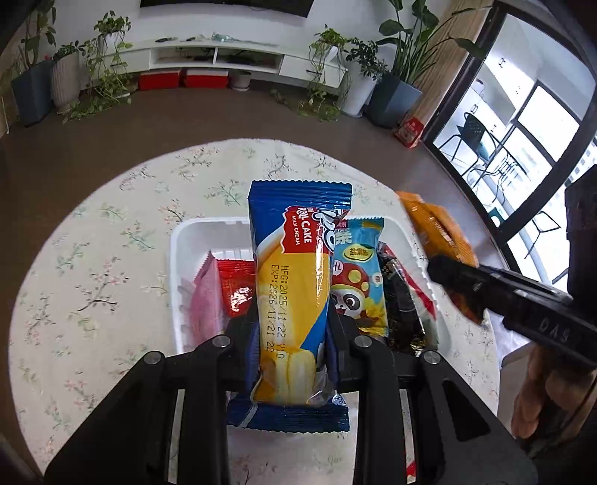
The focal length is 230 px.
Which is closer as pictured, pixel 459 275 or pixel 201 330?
pixel 459 275

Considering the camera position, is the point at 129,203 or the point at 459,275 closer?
the point at 459,275

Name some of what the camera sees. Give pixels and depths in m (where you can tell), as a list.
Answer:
- blue roll cake pack (294, 269): 0.100 m
- white tray (179, 243): 0.184 m
- round table (93, 269)

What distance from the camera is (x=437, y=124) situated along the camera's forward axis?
1.996m

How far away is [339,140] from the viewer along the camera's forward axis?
4.876 ft

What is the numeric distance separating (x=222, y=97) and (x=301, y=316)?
5.778 ft

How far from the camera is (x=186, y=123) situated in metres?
1.127

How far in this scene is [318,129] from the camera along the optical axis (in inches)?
58.51

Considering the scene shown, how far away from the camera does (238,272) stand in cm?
17.6

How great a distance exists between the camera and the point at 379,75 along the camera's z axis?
1491 millimetres

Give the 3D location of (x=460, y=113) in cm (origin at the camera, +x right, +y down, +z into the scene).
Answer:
(187.4, -140.1, 176.2)

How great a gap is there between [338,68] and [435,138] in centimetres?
145.0

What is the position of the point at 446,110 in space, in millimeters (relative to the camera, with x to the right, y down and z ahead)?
(1709, -1417, 1828)

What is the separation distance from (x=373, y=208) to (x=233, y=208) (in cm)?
21.5

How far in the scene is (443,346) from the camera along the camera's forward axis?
208 millimetres

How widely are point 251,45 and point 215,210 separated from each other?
1.714m

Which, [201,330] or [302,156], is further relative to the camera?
[302,156]

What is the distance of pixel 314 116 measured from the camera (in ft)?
5.215
